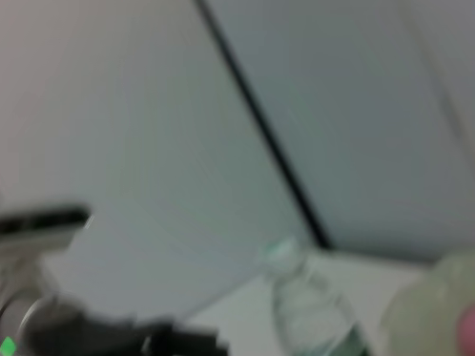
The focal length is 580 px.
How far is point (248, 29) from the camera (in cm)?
79.4
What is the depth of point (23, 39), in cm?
78.2
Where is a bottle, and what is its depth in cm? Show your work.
Position in the image: (323, 345)
Edges: (285, 352), (355, 317)
Apparent size = √((355 - 285)² + (352 - 317)²) = 78 px
Real size ≈ 5.8 cm
Distance from the camera = focal length × real size / apparent size = 580 × 5.8 / 78 = 43.1 cm
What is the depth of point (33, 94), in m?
0.79
